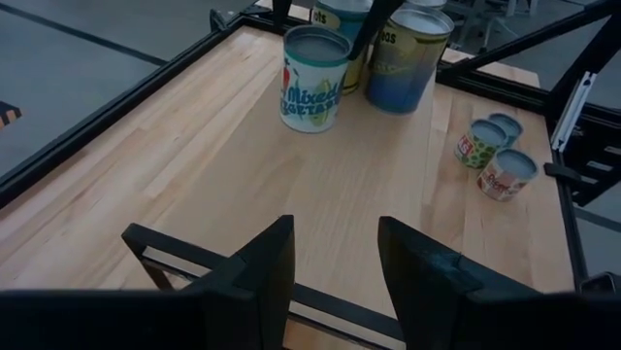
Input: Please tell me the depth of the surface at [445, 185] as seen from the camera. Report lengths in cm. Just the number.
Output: 50.6
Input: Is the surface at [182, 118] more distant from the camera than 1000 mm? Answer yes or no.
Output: no
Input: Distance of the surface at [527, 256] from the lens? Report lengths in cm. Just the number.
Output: 43.7
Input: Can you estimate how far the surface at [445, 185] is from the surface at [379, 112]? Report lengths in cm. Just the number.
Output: 21.4
